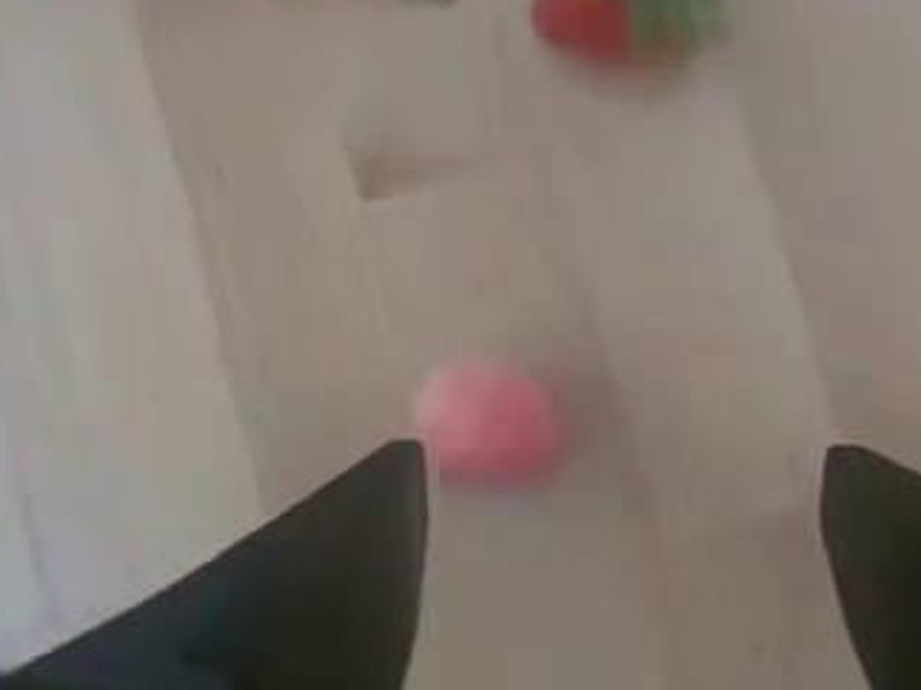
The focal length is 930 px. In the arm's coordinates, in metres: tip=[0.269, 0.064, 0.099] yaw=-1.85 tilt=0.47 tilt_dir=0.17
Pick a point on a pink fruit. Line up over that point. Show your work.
Pink fruit: at (489, 420)
Going straight down, the gripper lands at: (695, 451)
Error right in the image ≈ -0.041 m
Error up in the image ≈ 0.007 m
Image right, in the arm's axes = (cos(yaw), sin(yaw)) = (cos(-1.85), sin(-1.85)) = (-0.276, -0.961)
Image up, in the arm's axes = (-sin(yaw), cos(yaw)) = (0.961, -0.276)
Move = error right × image right + error up × image up = -0.041 × (-0.276, -0.961) + 0.007 × (0.961, -0.276) = (0.018, 0.037) m
New position = tip + move = (0.269, 0.064) + (0.018, 0.037) = (0.287, 0.101) m
Length of the move = √(0.018² + 0.037²) = 0.041 m
Lined up to begin with (within 0.02 m)? 0.041 ≥ 0.02, so no
